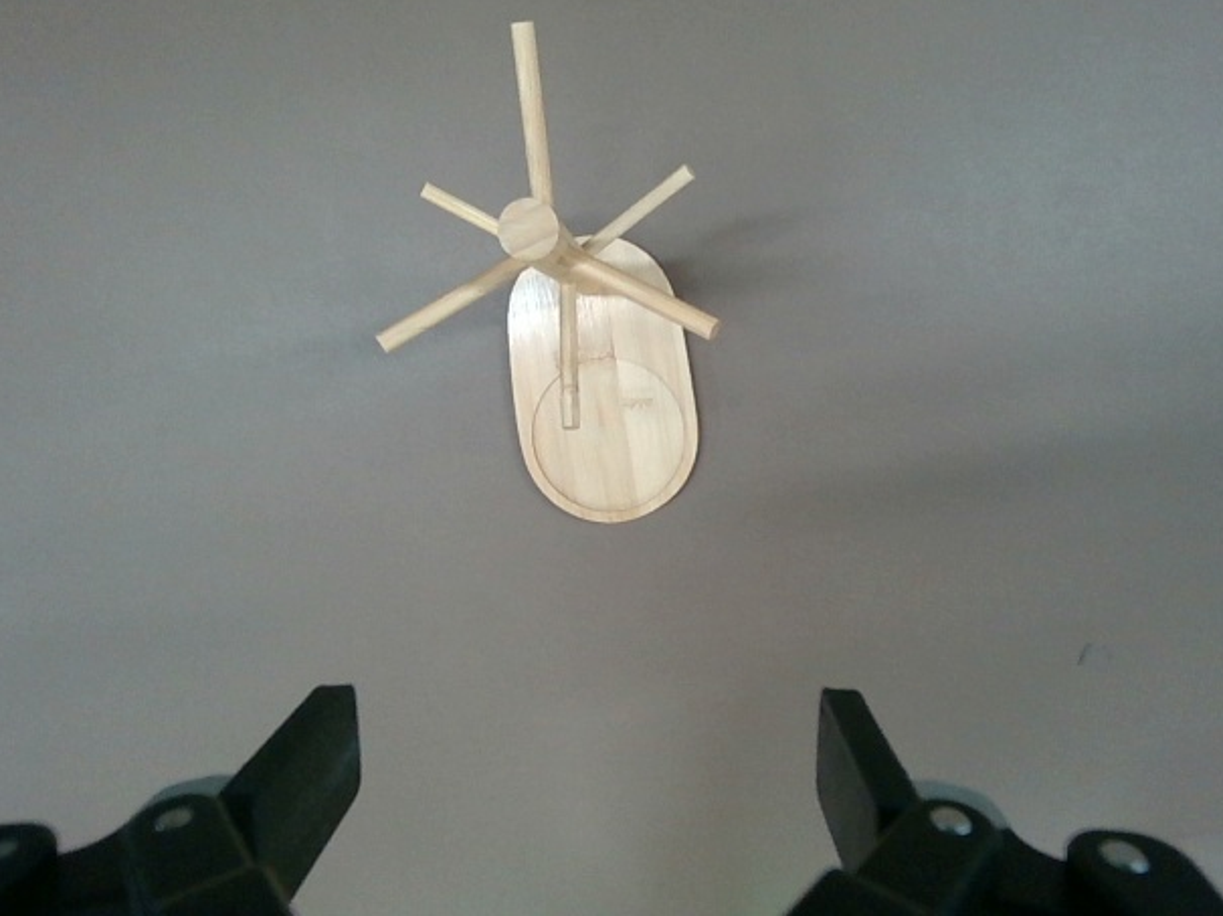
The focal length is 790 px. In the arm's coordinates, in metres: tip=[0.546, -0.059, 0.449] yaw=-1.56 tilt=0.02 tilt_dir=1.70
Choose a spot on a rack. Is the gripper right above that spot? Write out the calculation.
Rack: at (601, 401)
Where the gripper would land: (636, 467)
Offset right in the image: about -0.026 m
Offset up in the image: about 0.052 m
Image right, in the arm's axes = (cos(yaw), sin(yaw)) = (cos(-1.56), sin(-1.56)) = (0.011, -1.000)
Image up, in the arm's axes = (-sin(yaw), cos(yaw)) = (1.000, 0.011)
Move = offset right * image right + offset up * image up = -0.026 * (0.011, -1.000) + 0.052 * (1.000, 0.011) = (0.052, 0.027) m
Goal = tip + move = (0.546, -0.059) + (0.052, 0.027) = (0.598, -0.032) m
Length of the move = sqrt(0.052^2 + 0.027^2) = 0.059 m
Lined up (within 0.02 m)? 0.059 >= 0.02, so no
